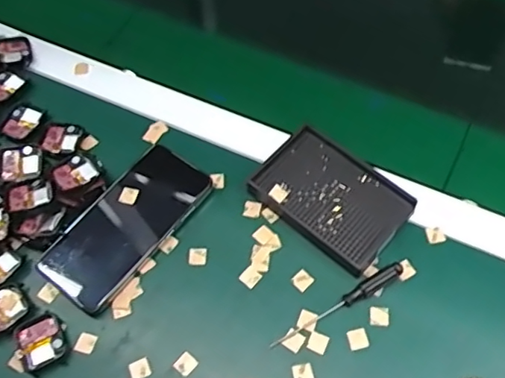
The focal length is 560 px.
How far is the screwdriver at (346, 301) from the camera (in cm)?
48.3
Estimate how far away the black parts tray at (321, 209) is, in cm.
53.8
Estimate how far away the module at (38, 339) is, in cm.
47.5
